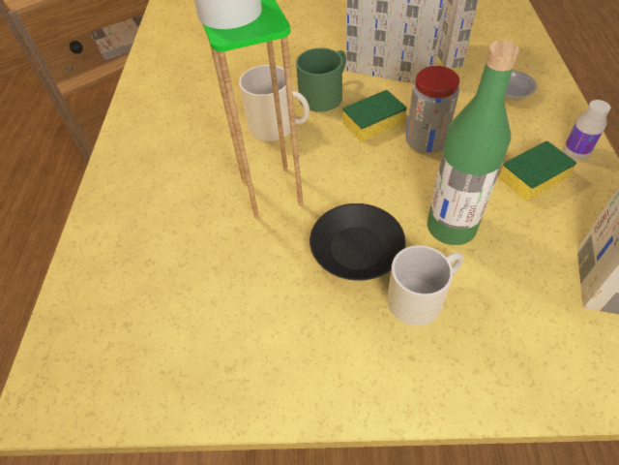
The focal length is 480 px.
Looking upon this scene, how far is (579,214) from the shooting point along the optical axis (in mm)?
748

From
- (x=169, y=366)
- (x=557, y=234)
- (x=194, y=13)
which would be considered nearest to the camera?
(x=169, y=366)

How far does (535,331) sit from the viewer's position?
63.5 centimetres

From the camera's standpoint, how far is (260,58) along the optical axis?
1.047 metres

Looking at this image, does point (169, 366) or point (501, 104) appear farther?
point (169, 366)

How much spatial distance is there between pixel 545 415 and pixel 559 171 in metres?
0.379

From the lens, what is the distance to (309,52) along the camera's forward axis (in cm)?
91.5

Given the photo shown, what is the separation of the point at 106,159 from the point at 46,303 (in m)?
0.296

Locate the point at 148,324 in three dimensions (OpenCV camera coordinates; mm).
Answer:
(-224, 127, 671)

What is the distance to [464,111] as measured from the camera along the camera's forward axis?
57.7 centimetres

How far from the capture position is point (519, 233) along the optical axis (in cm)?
73.1

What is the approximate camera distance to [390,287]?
0.635 metres

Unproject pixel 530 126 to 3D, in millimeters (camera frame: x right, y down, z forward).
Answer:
(399, -191, 874)

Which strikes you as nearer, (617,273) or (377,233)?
(617,273)

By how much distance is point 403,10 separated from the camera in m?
0.859

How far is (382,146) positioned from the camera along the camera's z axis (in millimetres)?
861

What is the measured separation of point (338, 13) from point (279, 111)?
54.2 cm

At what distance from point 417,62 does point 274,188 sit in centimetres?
38.3

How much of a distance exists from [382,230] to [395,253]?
5.1 centimetres

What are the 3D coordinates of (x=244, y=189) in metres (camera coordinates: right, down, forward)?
(-0.110, -0.073, 0.816)

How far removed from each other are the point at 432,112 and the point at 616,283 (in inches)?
14.05

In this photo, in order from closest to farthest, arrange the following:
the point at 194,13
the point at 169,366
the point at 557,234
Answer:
the point at 169,366 < the point at 557,234 < the point at 194,13

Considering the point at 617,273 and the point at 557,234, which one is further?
the point at 557,234
